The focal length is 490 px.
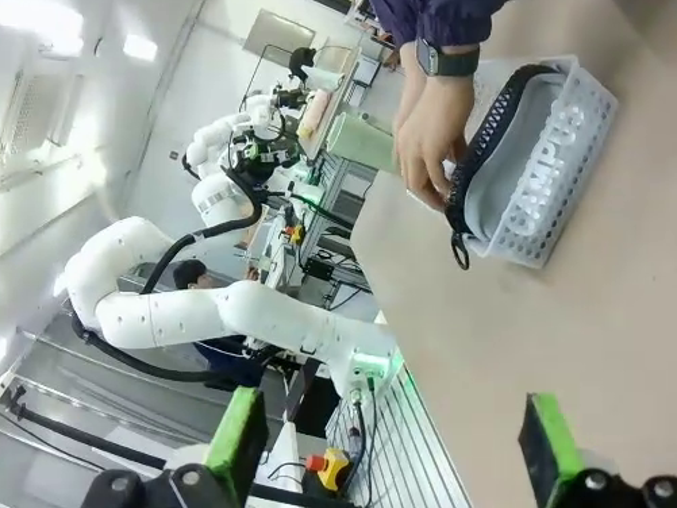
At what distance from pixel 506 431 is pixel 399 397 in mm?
506

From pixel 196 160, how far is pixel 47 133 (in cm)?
133.7

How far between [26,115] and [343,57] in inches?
73.30

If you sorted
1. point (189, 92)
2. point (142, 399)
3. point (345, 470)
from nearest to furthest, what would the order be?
point (345, 470)
point (142, 399)
point (189, 92)

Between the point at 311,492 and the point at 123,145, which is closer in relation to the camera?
the point at 311,492

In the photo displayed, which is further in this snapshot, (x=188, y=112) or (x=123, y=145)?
(x=188, y=112)

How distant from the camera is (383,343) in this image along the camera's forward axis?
1.034m

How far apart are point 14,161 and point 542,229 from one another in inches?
117.01

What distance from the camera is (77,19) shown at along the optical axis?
251.1 cm

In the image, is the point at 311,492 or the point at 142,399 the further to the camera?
the point at 142,399

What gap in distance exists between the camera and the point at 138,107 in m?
4.392

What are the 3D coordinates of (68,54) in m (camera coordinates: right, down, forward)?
(-1.732, -1.252, 2.596)

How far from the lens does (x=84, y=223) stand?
3.977m

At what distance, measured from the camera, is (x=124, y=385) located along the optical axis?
349.2 centimetres

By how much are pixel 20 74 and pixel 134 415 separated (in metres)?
2.496

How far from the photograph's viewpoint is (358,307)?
340.4 centimetres

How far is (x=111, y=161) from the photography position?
4.179 m

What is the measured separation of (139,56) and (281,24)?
179.4 cm

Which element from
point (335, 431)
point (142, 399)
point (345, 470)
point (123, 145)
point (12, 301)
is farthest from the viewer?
point (123, 145)

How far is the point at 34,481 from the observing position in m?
2.472

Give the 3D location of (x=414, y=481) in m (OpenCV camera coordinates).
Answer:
(0.124, 0.384, 0.756)

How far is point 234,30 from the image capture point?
16.118 ft

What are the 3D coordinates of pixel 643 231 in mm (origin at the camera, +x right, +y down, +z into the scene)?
(246, -18, 340)
